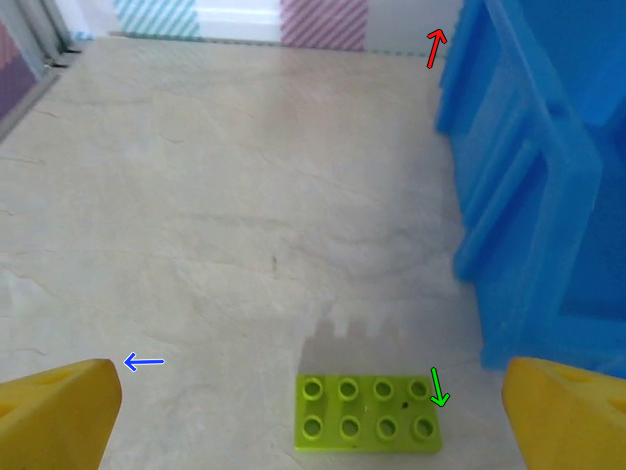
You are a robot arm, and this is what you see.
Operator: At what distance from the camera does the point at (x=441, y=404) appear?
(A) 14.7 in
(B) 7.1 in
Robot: B
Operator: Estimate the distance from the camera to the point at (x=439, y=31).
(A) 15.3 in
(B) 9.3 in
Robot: A
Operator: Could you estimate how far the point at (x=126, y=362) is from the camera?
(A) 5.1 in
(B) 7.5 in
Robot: B
